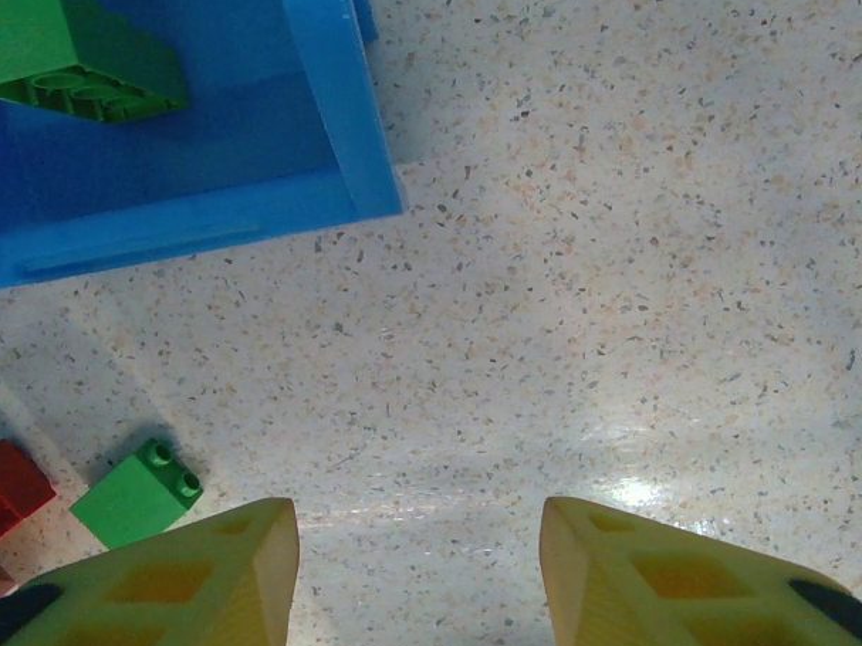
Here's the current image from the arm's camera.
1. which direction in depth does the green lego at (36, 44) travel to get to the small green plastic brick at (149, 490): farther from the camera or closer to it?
farther
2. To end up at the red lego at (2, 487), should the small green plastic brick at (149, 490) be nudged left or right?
left
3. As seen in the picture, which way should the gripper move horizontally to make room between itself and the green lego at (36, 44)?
right
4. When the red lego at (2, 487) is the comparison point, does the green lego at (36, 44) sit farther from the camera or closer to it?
closer
